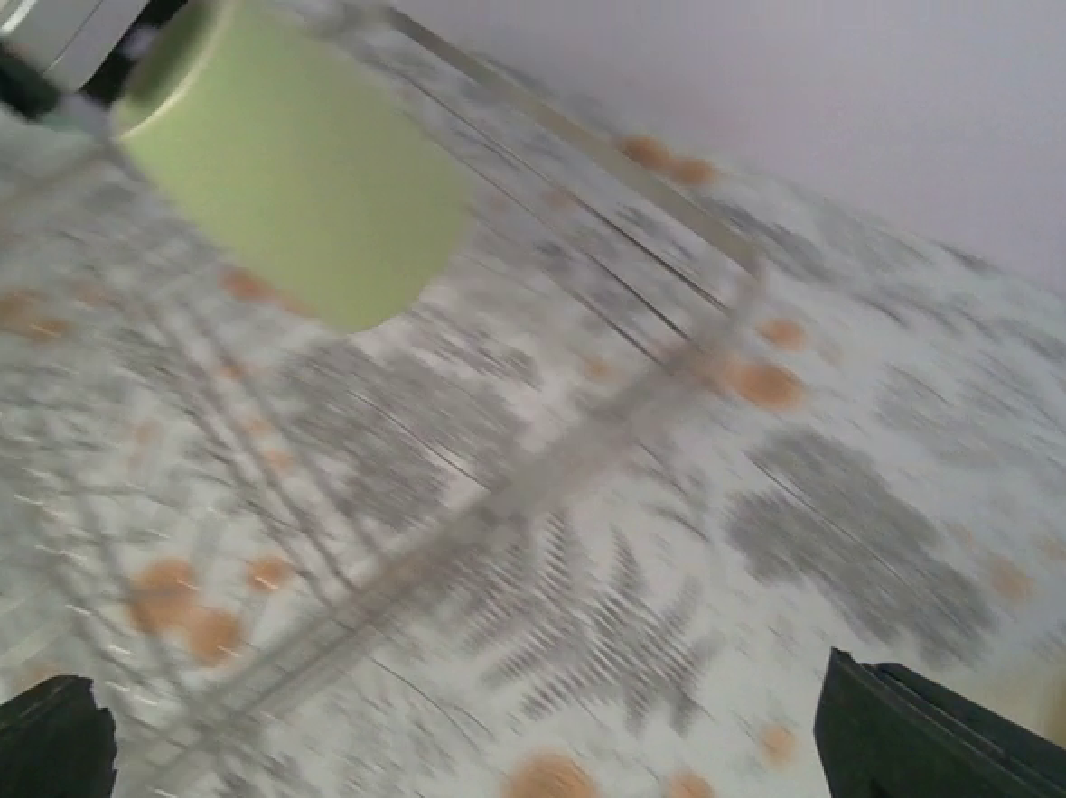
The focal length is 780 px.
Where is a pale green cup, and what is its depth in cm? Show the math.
Position in the image: (273, 143)
Edges: (218, 241), (367, 78)
Size in the image = √((367 - 218)² + (241 - 78)²) = 221 px
True size ≈ 7.5 cm
Depth = focal length × true size / size in the image = 780 × 7.5 / 221 = 26.5 cm
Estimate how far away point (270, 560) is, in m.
0.393
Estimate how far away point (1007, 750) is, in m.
0.069
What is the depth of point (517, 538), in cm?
38.4
